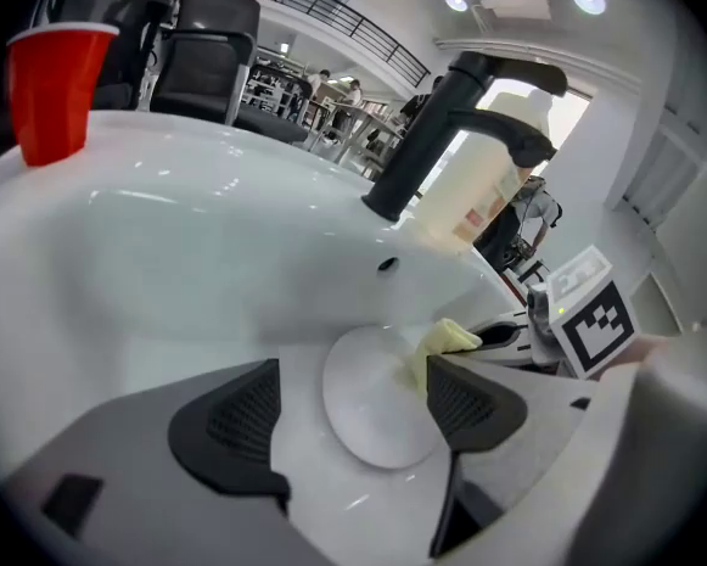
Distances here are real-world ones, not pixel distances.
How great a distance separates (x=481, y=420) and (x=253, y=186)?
16.4cm

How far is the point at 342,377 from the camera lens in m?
0.173

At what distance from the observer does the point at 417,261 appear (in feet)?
0.642

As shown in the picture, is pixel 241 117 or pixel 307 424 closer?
pixel 307 424

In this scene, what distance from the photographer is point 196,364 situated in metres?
0.116

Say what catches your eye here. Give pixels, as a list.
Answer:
- cup (54,78)
- plate (375,408)

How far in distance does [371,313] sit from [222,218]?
17.5 cm

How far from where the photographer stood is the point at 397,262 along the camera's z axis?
0.181m

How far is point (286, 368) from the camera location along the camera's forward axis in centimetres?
15.5

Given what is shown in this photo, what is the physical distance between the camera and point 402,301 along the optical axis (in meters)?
0.231

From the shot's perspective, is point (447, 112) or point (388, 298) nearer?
point (447, 112)

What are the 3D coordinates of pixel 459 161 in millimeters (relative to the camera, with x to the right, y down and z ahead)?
(132, -150, 182)

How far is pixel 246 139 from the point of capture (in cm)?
12.5

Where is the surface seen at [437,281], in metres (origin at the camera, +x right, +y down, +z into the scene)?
(0.117, -0.001, 0.244)

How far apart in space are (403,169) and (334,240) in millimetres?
99

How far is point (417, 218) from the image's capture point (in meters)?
0.235

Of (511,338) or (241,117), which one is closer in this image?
(511,338)

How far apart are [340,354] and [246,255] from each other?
0.448 feet
